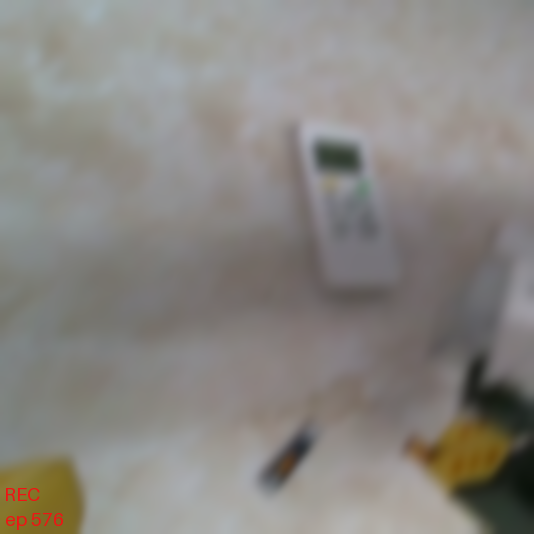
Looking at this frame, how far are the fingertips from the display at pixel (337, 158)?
From the end effector fingertips to the display at pixel (337, 158) it is 31.9 cm.
